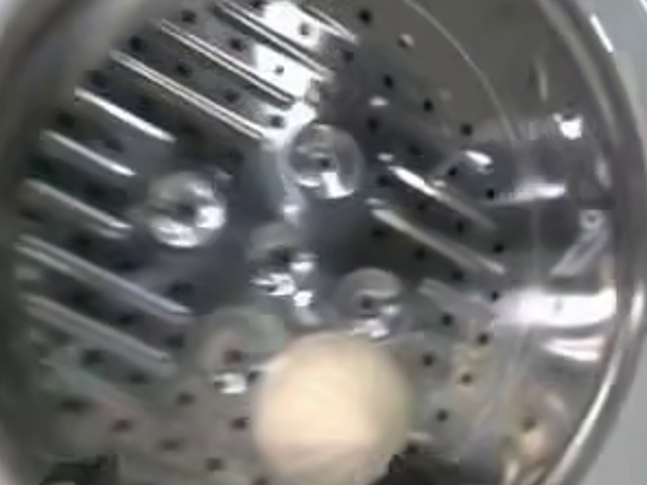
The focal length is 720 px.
What's the distance to the spot at (x=348, y=293) from the camera position?
[A] 36.7 cm
[B] 16.7 cm
[A] 36.7 cm
Quick one: depth of the spot at (x=149, y=25)?
[A] 33.0 cm
[B] 22.0 cm
[C] 14.7 cm
[A] 33.0 cm
How far into the scene is the spot at (x=639, y=252), counting from the camera?
[A] 34.8 cm
[B] 24.5 cm
[A] 34.8 cm
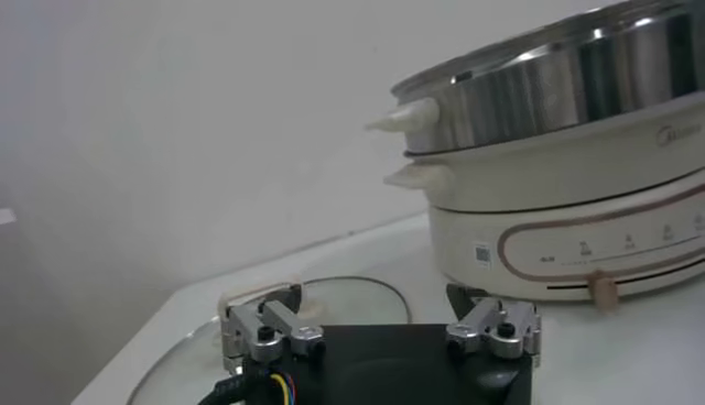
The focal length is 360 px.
What's the distance to the spot at (x=279, y=47) from the camera position?
[A] 108.4 cm
[B] 63.8 cm
[B] 63.8 cm
Quick one: depth of the spot at (x=51, y=143)?
[A] 118.2 cm
[B] 61.6 cm
[B] 61.6 cm
How far into the scene is the spot at (x=224, y=100), counting from the camera?
[A] 33.8 cm
[B] 64.2 cm
[B] 64.2 cm
